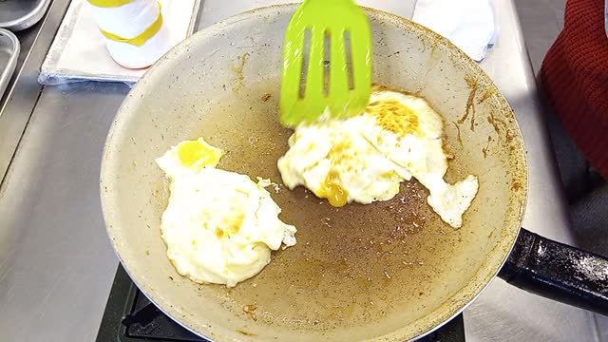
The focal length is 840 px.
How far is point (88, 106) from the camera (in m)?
0.641
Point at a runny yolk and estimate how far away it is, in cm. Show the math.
Location: (198, 154)
Edges: (178, 151), (220, 157)
Span in pixels = sqrt((220 - 178)^2 + (157 - 151)^2) = 42 px
Real span ≈ 2.8 cm
Distance from the camera = focal length * real span / span in pixels = 840 * 2.8 / 42 = 56.0 cm
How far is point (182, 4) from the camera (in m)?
0.671
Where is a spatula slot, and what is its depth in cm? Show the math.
Location: (305, 62)
Edges: (301, 98), (309, 28)
Span in pixels = sqrt((309 - 301)^2 + (98 - 28)^2) = 70 px
Real span ≈ 4.7 cm
Distance from the camera = focal length * real span / span in pixels = 840 * 4.7 / 70 = 56.4 cm
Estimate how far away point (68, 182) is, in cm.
60.0
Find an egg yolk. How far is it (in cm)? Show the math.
Location: (394, 117)
Edges: (369, 104), (417, 128)
Span in pixels = sqrt((417 - 369)^2 + (128 - 104)^2) = 54 px
Real span ≈ 3.5 cm
Distance from the camera = focal length * real span / span in pixels = 840 * 3.5 / 54 = 54.4 cm
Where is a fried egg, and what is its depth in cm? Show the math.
Location: (378, 157)
Edges: (289, 149), (477, 180)
Span in pixels = sqrt((477 - 289)^2 + (180 - 149)^2) = 191 px
Real span ≈ 12.3 cm
Distance from the camera = focal length * real span / span in pixels = 840 * 12.3 / 191 = 54.1 cm
